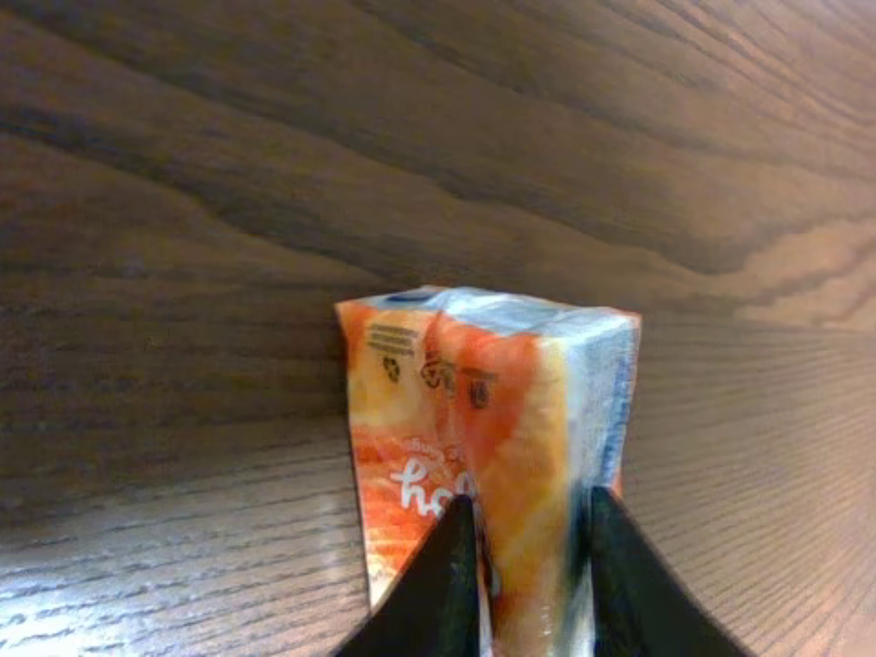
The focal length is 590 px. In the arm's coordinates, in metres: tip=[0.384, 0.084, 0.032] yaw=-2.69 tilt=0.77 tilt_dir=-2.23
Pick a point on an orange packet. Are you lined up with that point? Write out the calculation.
Orange packet: pixel (486, 395)
Spot straight below the gripper: (517, 543)
Error right in the picture: about -0.010 m
Error up in the picture: about 0.027 m
Picture right, in the arm's axes = (cos(yaw), sin(yaw)) = (cos(-2.69), sin(-2.69)) = (-0.900, -0.436)
Picture up, in the arm's axes = (-sin(yaw), cos(yaw)) = (0.436, -0.900)
Move = error right * picture right + error up * picture up = -0.010 * (-0.900, -0.436) + 0.027 * (0.436, -0.900) = (0.021, -0.020) m
New position = tip + move = (0.384, 0.084) + (0.021, -0.020) = (0.405, 0.064) m
Distance to move = sqrt(0.021^2 + (-0.020)^2) = 0.029 m
Lined up (within 0.02 m)? 0.029 >= 0.02, so no
